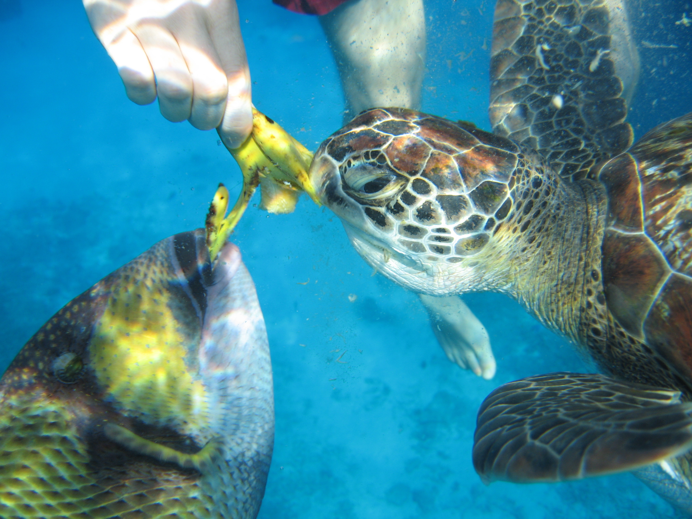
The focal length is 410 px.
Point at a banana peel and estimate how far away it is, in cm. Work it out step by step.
Position in the image: (266, 173)
Opposite edges: (209, 254), (293, 138)
Apparent span = sqrt((293 - 209)^2 + (254 - 138)^2) = 143 px
Physical span: about 12.0 cm
Distance from the camera = focal length * physical span / apparent span = 410 * 12.0 / 143 = 34.4 cm
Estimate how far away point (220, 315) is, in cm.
33.8
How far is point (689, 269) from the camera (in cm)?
33.4
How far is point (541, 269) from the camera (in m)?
0.465
